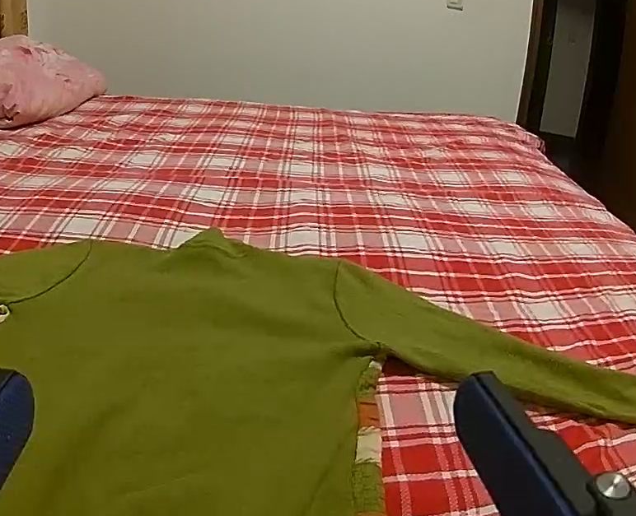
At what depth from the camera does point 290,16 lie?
2117 mm

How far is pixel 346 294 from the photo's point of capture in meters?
0.587

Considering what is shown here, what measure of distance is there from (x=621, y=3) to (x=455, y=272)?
13.217 ft

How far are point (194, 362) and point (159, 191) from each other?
0.446 meters

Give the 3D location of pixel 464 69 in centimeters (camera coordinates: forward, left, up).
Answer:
(234.3, -75.7, 92.2)

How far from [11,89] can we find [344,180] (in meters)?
0.907

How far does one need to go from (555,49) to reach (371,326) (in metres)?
4.160

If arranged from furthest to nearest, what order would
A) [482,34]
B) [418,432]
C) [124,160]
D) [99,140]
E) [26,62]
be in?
[482,34], [26,62], [99,140], [124,160], [418,432]

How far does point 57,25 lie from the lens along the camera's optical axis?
192.1 centimetres

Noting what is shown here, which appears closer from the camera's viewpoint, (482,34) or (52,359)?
(52,359)

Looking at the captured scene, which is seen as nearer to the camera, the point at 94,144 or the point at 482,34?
the point at 94,144

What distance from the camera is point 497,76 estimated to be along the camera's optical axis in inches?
93.53

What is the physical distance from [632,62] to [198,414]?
3087 mm

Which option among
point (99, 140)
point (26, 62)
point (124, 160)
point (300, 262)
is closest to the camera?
point (300, 262)

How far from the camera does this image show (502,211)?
91.7 centimetres

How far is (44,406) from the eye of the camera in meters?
0.371

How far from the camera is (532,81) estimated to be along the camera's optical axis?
7.969 feet

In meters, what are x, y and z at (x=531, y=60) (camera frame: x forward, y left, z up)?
(2.355, -1.159, 1.003)

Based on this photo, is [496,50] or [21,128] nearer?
[21,128]

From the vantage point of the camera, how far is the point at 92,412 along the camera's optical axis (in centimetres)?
37.8

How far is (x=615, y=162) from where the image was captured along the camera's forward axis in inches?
104.38

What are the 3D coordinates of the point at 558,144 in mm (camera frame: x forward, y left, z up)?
(3925, -2099, 925)

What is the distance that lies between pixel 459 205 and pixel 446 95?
1679 millimetres
